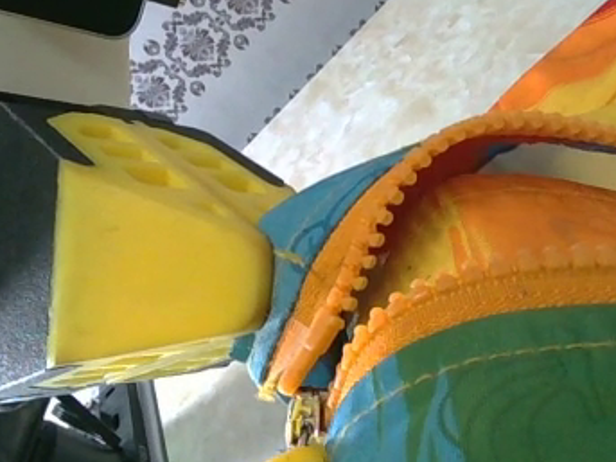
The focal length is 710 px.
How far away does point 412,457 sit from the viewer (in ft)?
0.231

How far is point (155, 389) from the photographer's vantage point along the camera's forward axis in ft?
1.630

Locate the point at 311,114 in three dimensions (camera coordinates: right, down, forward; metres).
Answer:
(0.003, -0.095, 0.574)

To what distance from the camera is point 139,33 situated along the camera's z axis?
0.633 metres

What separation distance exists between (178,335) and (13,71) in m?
0.087

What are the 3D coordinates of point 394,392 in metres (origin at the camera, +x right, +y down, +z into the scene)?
(0.009, 0.018, 0.077)

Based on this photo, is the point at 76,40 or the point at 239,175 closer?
the point at 239,175

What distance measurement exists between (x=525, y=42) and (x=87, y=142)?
1.192 ft

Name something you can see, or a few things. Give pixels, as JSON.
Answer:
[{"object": "small metal slider", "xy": [306, 416]}]

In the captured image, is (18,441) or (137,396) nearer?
(18,441)

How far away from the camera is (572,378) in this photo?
0.071 meters

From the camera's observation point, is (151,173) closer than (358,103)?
Yes

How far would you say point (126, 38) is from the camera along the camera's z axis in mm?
177

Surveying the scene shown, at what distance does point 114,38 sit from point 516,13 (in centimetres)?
35.2

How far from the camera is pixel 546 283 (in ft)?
0.261

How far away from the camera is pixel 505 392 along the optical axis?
0.071 metres

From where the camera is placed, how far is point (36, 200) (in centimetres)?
12.4

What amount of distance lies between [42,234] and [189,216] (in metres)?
0.027
